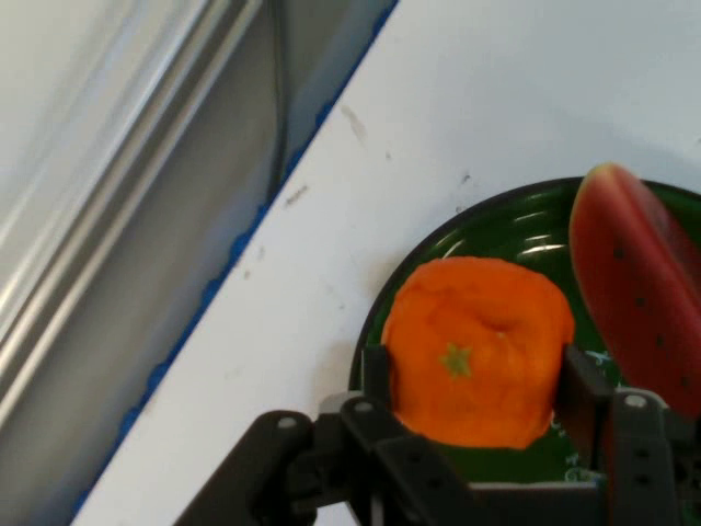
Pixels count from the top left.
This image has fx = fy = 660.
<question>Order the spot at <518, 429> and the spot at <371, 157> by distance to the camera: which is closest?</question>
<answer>The spot at <518, 429> is closest.</answer>
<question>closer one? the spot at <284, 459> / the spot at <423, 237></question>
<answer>The spot at <284, 459> is closest.</answer>
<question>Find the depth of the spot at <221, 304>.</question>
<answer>Roughly 36.4 cm.</answer>
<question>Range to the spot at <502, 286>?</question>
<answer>Depth: 17.6 cm.</answer>
